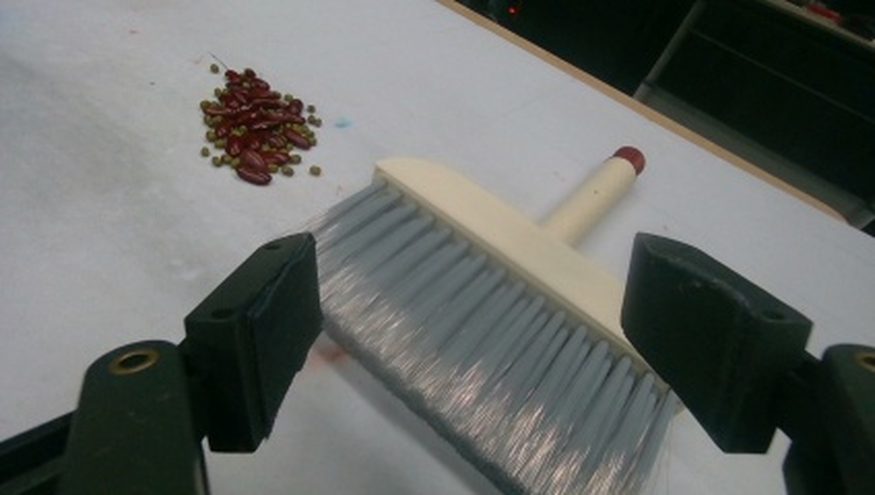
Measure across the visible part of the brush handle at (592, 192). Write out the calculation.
True size ≈ 1.9 cm
Opposite edges: (582, 182), (607, 207)
Size in pixels = √((607 − 582)² + (207 − 182)²) = 35 px
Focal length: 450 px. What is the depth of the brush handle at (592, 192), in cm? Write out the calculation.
Depth = focal length × true size ÷ size in pixels = 450 × 1.9 ÷ 35 = 24.4 cm
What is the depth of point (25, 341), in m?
0.130
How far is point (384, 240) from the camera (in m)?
0.184
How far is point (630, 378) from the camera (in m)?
0.174
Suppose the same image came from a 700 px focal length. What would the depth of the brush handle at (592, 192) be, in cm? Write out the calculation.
Depth = focal length × true size ÷ size in pixels = 700 × 1.9 ÷ 35 = 38.0 cm
